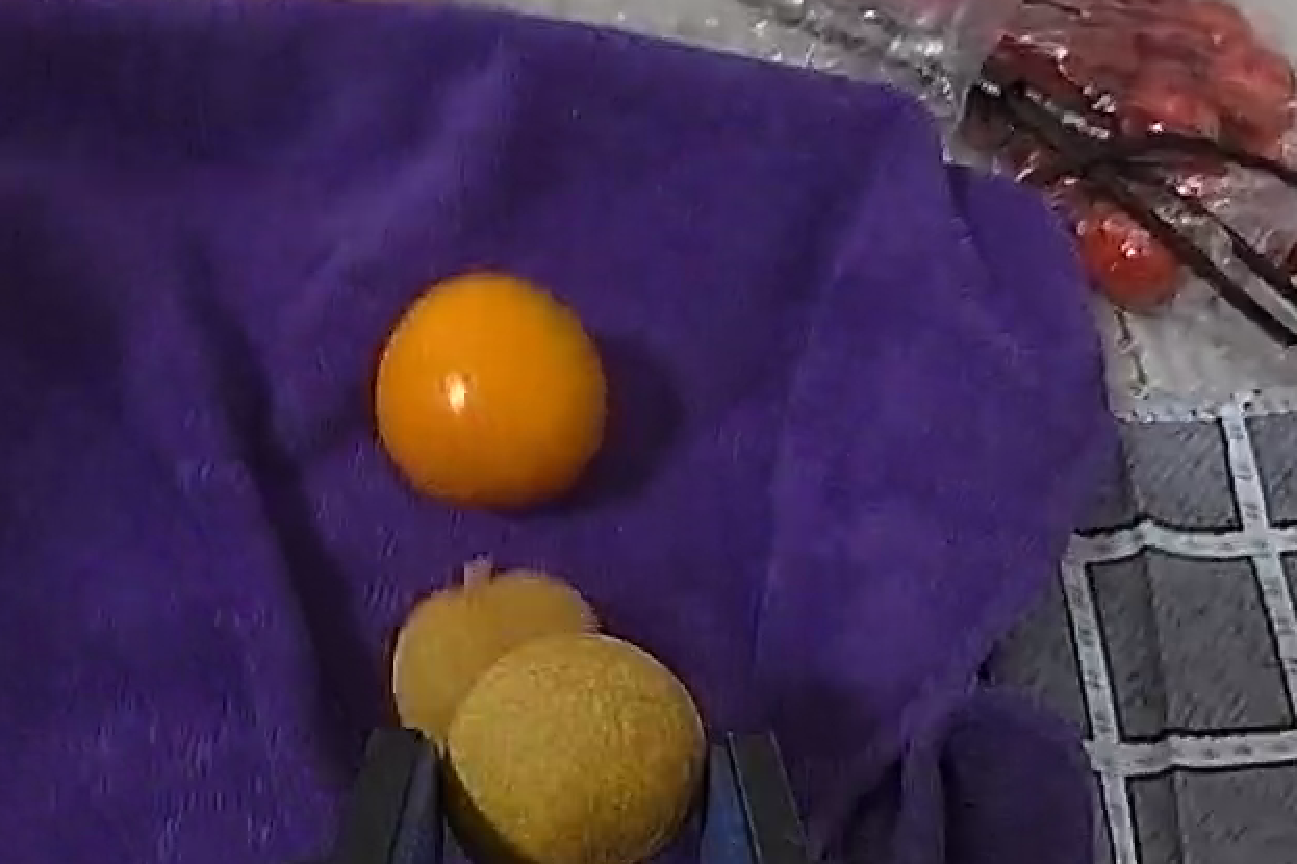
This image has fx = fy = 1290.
1. Would the rough yellow-green fruit at (575,752) need a longer hook than the orange at (496,375) to pull it in to the camera? Answer in JSON.
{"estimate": "no"}
2. Making a collage where they overlap and the real depth order is kept, which of the rough yellow-green fruit at (575,752) or the orange at (496,375) goes in front? Answer in JSON.
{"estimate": "the rough yellow-green fruit"}
